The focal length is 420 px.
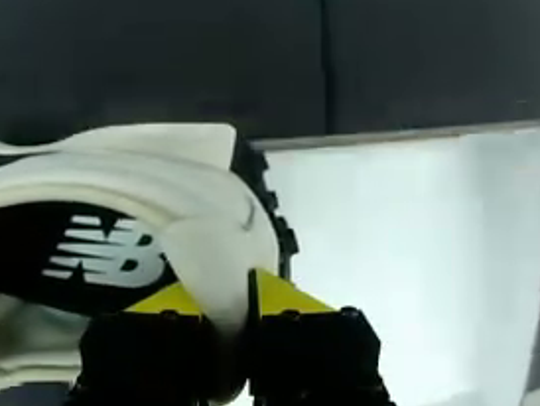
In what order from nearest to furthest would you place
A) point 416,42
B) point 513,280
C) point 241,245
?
1. point 241,245
2. point 513,280
3. point 416,42

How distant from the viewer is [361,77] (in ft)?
1.17

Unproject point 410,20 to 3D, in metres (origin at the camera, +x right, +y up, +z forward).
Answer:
(0.138, 0.165, 0.351)

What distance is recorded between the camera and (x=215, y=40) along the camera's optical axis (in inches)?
13.55

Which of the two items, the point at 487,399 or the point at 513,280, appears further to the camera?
the point at 487,399

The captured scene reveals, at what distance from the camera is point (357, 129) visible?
0.36m

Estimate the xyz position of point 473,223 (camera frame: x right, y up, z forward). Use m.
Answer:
(0.201, -0.029, 0.379)

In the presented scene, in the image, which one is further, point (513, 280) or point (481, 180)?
point (481, 180)

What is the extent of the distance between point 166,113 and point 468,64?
0.959ft

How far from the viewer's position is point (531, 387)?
16.45 inches

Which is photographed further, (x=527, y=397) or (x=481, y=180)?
(x=527, y=397)

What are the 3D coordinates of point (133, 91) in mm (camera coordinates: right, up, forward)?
(-122, 97, 346)

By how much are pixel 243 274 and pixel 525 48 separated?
0.41 meters

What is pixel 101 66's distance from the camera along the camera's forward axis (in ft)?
1.12

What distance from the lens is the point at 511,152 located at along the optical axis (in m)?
0.33

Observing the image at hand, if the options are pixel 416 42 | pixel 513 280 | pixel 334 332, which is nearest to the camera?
pixel 334 332

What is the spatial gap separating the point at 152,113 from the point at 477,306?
37.4 cm

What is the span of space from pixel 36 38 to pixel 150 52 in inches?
4.79

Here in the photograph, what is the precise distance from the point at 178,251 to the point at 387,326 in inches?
12.82

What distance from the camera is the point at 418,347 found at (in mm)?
391

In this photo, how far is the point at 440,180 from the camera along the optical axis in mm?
372

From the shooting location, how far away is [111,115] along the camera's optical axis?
0.35 metres

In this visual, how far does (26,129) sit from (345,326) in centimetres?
36.5
